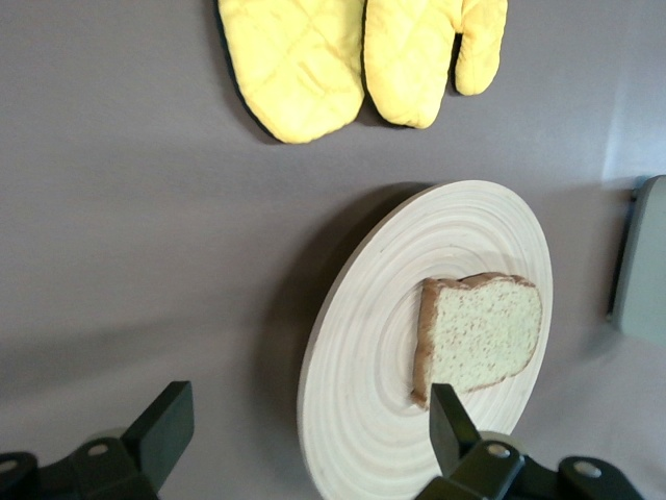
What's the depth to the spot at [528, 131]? 16.2 inches.
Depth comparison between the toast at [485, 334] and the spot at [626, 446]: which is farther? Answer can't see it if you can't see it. The spot at [626, 446].
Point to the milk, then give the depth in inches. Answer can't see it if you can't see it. can't see it
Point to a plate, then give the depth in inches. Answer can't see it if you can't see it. [412, 313], 13.6 inches
